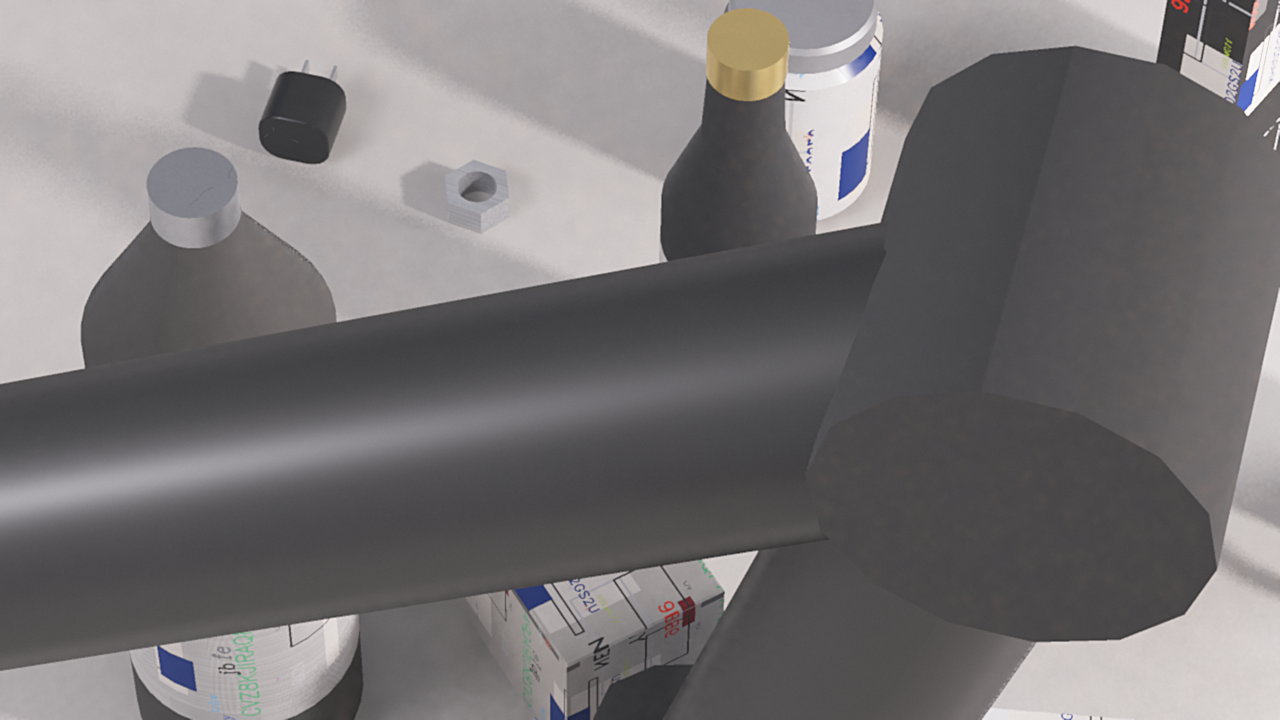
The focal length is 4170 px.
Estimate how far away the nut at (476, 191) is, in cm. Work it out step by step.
Physical size ≈ 3.2 cm
Opposite edges: (474, 160), (480, 233)
Size in the image = √((480 − 474)² + (233 − 160)²) = 73 px
Depth = focal length × physical size ÷ size in the image = 4170 × 3.2 ÷ 73 = 182.8 cm
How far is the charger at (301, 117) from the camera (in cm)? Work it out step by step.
Physical size ≈ 3.8 cm
Opposite edges: (286, 159), (318, 75)
Size in the image = √((318 − 286)² + (159 − 75)²) = 90 px
Depth = focal length × physical size ÷ size in the image = 4170 × 3.8 ÷ 90 = 176.1 cm
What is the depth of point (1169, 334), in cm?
106.3
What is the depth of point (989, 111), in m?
1.106
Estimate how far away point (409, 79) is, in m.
1.805
